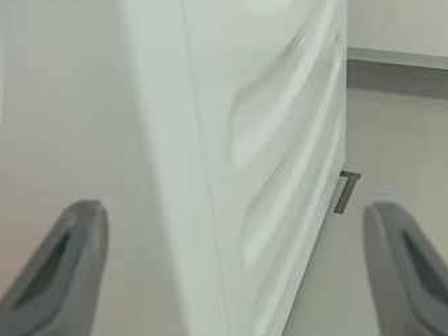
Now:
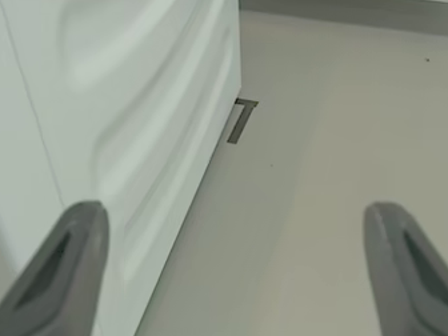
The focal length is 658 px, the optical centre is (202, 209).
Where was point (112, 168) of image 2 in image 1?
[253, 238]
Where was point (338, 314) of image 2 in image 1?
out of view
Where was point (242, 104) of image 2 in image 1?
[346, 176]
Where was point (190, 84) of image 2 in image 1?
[309, 159]
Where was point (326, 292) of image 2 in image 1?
out of view
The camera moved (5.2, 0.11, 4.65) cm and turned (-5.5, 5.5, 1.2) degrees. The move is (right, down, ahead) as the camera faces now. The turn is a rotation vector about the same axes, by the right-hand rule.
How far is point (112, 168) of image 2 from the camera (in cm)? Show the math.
Match in image 1: (253, 238)
Lens distortion: small
Corrected for the turn = (253, 238) rotated by (5.5, -5.5, -1.2) degrees = (190, 174)
Parallax in x = 190 − 112 = 78 px
Pixels from centre = 190 − 202 = -12 px
Depth = (focal length × move right − pixels from centre × move ahead) / parallax = (658 × 5.2 − (-12) × 4.65) / 78 = (3421.6 − (-55.8)) / 78 = 3477.4 / 78 = 44.6 cm
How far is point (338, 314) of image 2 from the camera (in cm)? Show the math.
Match in image 1: out of view, so can't triangulate
Depth ≈ 56.8 cm
